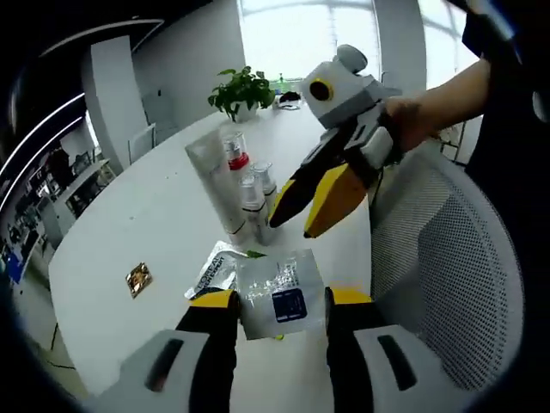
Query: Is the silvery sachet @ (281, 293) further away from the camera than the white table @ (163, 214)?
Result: No.
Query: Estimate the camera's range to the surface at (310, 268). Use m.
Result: ~0.126 metres.
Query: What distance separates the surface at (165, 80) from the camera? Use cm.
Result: ~209.0 centimetres.
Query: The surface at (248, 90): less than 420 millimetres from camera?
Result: No.
